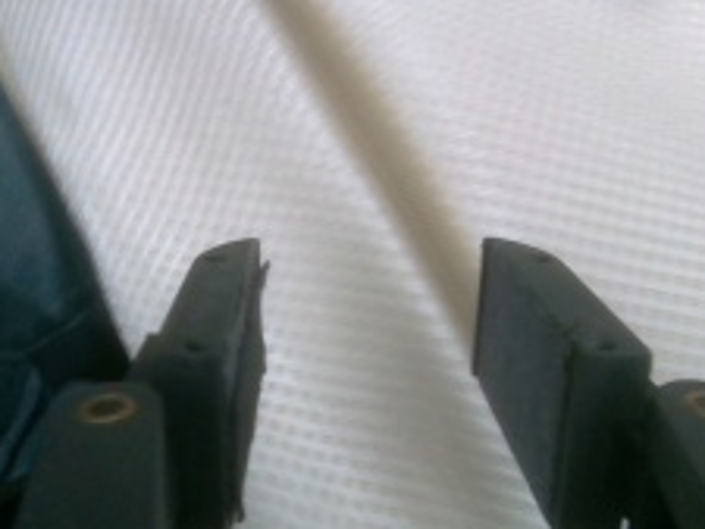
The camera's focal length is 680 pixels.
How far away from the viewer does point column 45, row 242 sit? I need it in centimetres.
25.2
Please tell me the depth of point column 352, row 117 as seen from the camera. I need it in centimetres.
16.9
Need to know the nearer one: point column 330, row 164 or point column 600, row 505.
point column 600, row 505
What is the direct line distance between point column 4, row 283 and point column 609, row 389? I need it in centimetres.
23.4
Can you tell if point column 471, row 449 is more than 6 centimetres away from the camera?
Yes.
